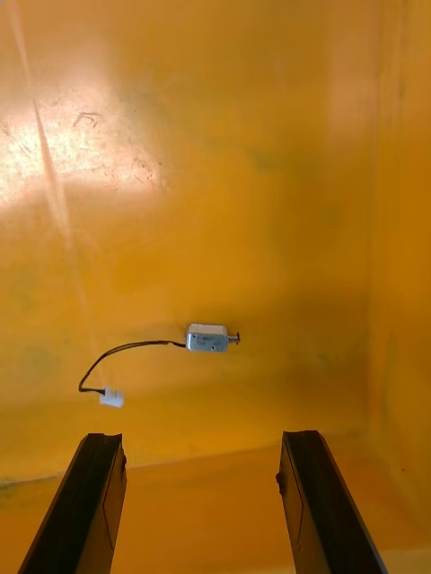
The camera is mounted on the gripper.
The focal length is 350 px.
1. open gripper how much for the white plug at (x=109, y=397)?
around 13 millimeters
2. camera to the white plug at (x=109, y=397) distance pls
around 199 millimeters
